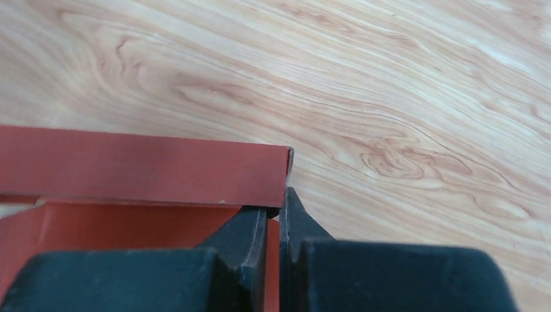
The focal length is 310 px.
Operator: distance between the spot at pixel (213, 197) and the box @ (126, 177)? Answer in a sentence.
Robot: The Euclidean distance from the spot at pixel (213, 197) to the box @ (126, 177) measures 3.0 cm.
Operator: Using depth, how far is the spot at pixel (383, 147) from the spot at pixel (153, 107)? Answer in a sentence.
Robot: Between the spot at pixel (383, 147) and the spot at pixel (153, 107), the distance is 15.0 cm.
Operator: Do you think the box @ (126, 177) or the spot at pixel (153, 107) is closer to the camera? Answer in a sentence.
Robot: Between the box @ (126, 177) and the spot at pixel (153, 107), the one more in the foreground is the box @ (126, 177).
